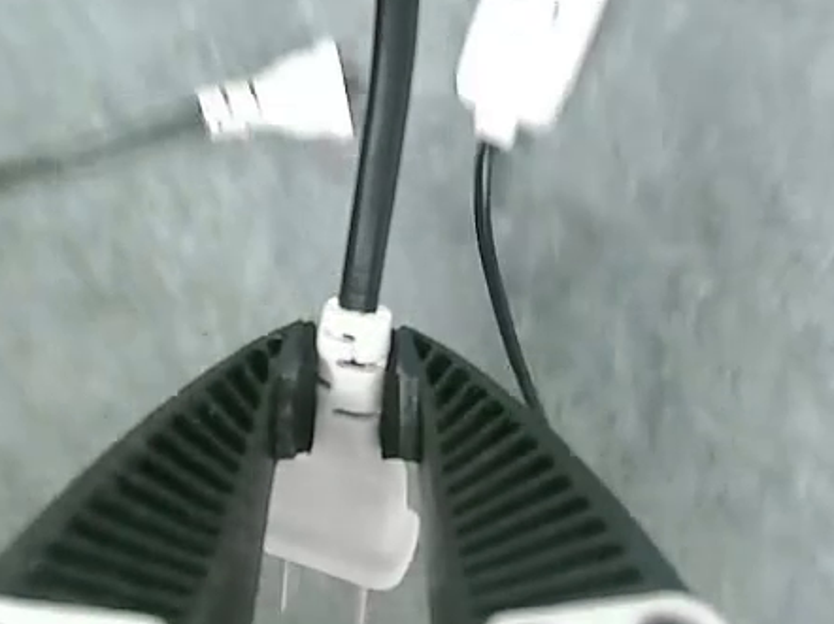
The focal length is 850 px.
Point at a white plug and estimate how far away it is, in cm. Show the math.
Pixel: (542, 6)
Edges: (474, 14), (581, 55)
Size in the image = √((581 − 474)² + (55 − 14)²) = 115 px
Actual size ≈ 3.4 cm
Distance = focal length × actual size ÷ size in the image = 850 × 3.4 ÷ 115 = 25.1 cm
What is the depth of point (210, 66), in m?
0.232
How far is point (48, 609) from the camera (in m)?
0.074
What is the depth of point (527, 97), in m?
0.247
